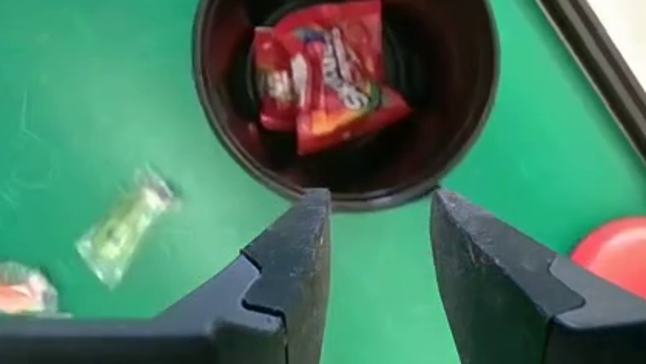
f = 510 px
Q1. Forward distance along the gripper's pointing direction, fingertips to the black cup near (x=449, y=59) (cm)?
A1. Roughly 19.2 centimetres.

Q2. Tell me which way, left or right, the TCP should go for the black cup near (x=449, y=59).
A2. Right, I think.

